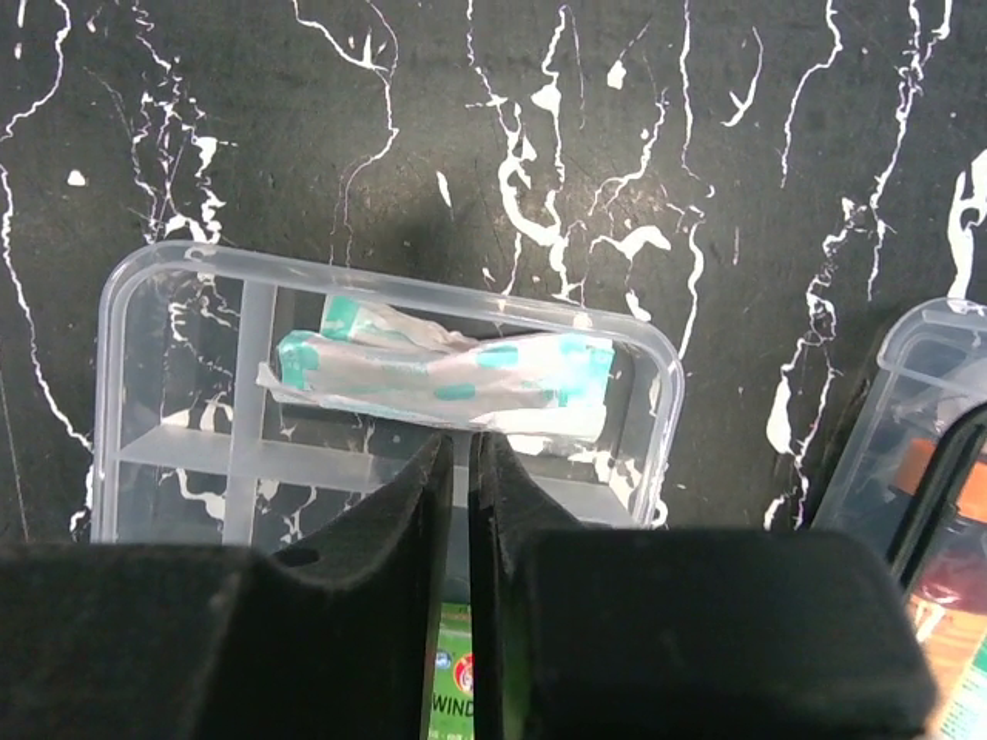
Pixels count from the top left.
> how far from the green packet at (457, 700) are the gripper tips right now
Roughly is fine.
Looks like 9 centimeters.
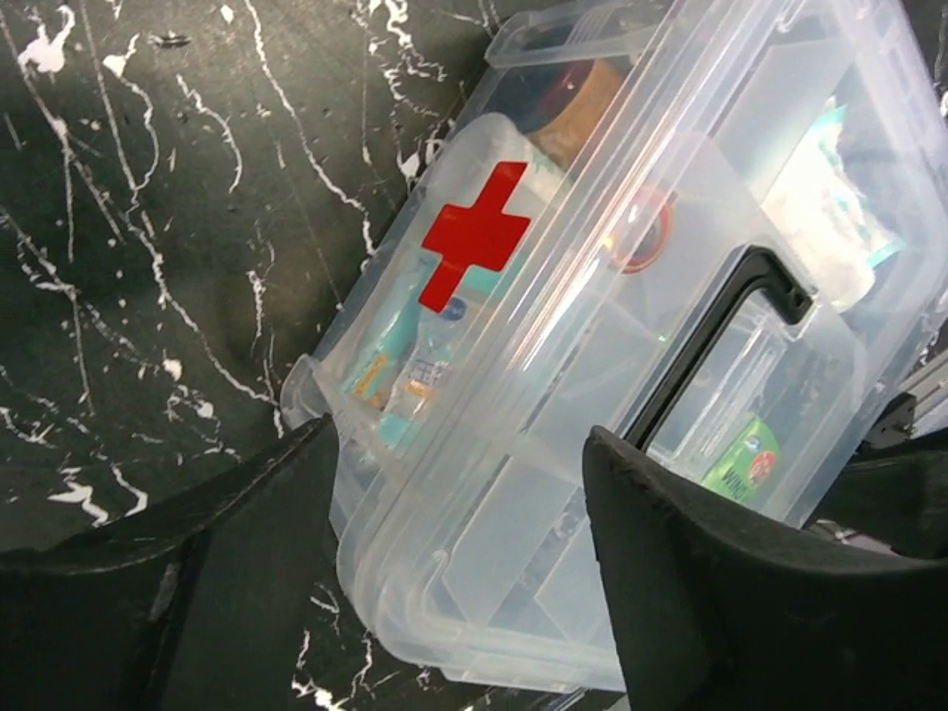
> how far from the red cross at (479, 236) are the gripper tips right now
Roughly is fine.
Looks like 7 centimeters.
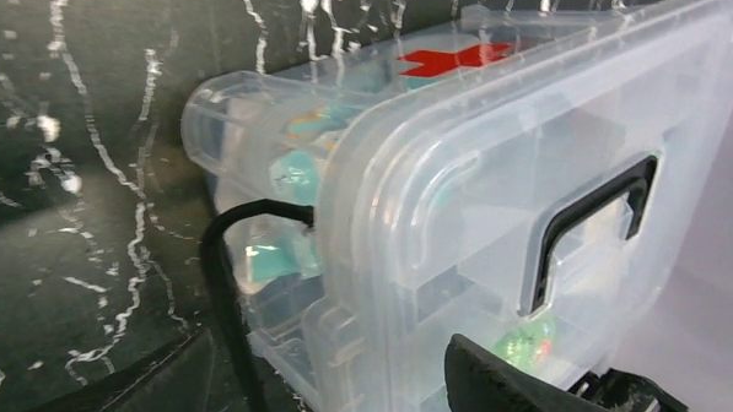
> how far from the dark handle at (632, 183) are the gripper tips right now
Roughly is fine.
Looks like 14 centimeters.
